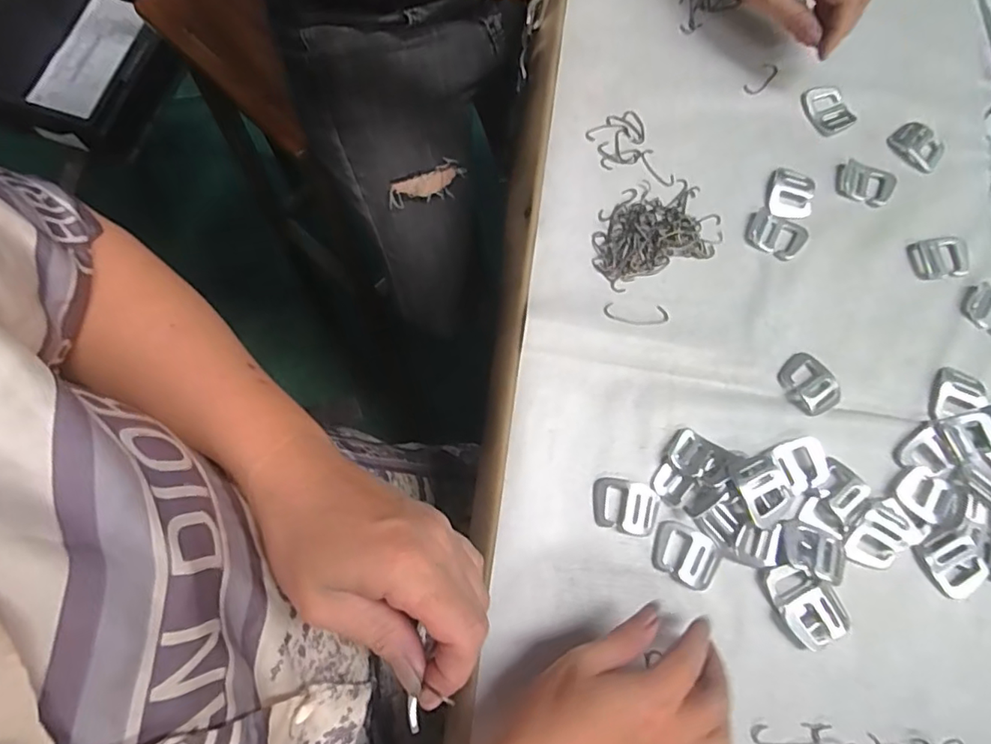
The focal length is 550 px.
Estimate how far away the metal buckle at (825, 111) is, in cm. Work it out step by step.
Opposite edges: (811, 88), (840, 132)
Actual size: about 4.6 cm
Size in pixels = sqrt((840 - 811)^2 + (132 - 88)^2) = 53 px
Distance = focal length * actual size / size in pixels = 550 * 4.6 / 53 = 47.7 cm
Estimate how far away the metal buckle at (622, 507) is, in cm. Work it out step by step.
Opposite edges: (592, 504), (659, 504)
Actual size: about 4.7 cm
Size in pixels = 659 - 592 = 67 px
Distance = focal length * actual size / size in pixels = 550 * 4.7 / 67 = 38.6 cm
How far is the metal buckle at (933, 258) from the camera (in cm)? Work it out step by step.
Opposite edges: (907, 258), (968, 258)
Actual size: about 5.0 cm
Size in pixels = 968 - 907 = 61 px
Distance = focal length * actual size / size in pixels = 550 * 5.0 / 61 = 45.1 cm
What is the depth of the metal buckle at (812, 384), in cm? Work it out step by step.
Opposite edges: (785, 362), (831, 408)
Actual size: about 4.9 cm
Size in pixels = sqrt((831 - 785)^2 + (408 - 362)^2) = 65 px
Distance = focal length * actual size / size in pixels = 550 * 4.9 / 65 = 41.5 cm
